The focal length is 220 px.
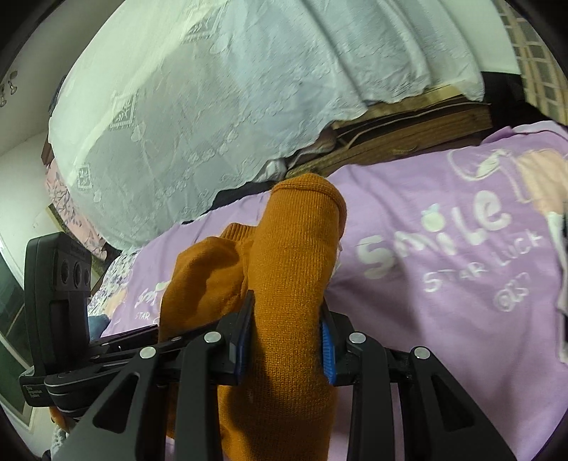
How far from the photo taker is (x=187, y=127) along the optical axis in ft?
1.984

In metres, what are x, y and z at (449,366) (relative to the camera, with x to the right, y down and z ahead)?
(0.134, 0.103, 0.118)

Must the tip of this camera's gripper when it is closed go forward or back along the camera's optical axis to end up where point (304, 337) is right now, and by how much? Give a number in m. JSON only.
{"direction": "back", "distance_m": 0.042}

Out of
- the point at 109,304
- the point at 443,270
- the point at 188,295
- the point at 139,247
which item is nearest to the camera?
the point at 188,295

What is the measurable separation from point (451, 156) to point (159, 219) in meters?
1.008

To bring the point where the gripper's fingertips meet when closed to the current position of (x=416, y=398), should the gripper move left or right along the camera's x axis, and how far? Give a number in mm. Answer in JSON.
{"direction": "right", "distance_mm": 41}

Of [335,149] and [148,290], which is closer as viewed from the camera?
[148,290]

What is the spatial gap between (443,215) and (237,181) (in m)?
0.629

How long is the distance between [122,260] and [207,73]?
0.997 metres

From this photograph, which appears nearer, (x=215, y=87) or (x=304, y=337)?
(x=304, y=337)

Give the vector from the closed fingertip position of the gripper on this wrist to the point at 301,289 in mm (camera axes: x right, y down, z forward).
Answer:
(6, -14, -29)

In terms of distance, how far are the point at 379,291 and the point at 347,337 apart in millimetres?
162

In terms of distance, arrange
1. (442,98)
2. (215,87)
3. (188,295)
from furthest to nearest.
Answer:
(215,87) → (442,98) → (188,295)

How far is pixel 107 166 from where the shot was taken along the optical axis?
680mm

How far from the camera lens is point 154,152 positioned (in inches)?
26.02

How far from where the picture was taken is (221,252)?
17.7 cm

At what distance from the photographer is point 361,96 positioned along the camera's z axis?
44.8 centimetres

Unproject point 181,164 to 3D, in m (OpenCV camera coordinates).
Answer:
(-0.377, -0.273, 0.689)

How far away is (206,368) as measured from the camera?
6.0 cm

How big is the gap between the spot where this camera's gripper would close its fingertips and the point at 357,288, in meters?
0.140

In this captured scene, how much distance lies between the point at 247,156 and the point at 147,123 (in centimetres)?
41.8

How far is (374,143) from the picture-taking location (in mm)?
532

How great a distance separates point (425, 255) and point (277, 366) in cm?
21.5

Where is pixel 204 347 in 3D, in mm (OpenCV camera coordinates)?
(-30, 40, 70)

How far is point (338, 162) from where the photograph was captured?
0.582 m

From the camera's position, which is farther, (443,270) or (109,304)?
(109,304)

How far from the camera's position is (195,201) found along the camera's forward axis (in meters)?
0.777
